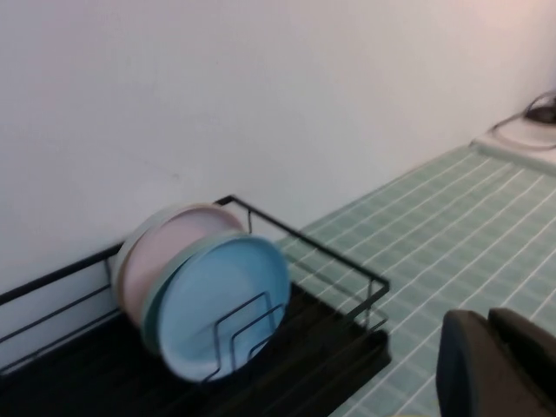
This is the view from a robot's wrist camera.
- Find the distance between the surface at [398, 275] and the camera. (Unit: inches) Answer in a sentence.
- The surface at [398, 275] has a depth from the camera of 32 inches.
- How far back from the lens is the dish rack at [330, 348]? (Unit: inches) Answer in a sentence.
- The range from the camera to the dish rack at [330, 348] is 26 inches.
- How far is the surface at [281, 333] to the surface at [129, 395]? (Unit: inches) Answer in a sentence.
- The surface at [129, 395] lies at a distance from the surface at [281, 333] of about 8 inches.
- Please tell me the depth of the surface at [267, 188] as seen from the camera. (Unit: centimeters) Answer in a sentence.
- The z-distance from the camera to the surface at [267, 188] is 86 centimeters.
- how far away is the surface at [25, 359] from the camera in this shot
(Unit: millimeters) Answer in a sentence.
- Along the camera's viewing axis, the surface at [25, 359] is 652 millimeters out.
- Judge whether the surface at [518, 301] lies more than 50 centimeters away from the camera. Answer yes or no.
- yes
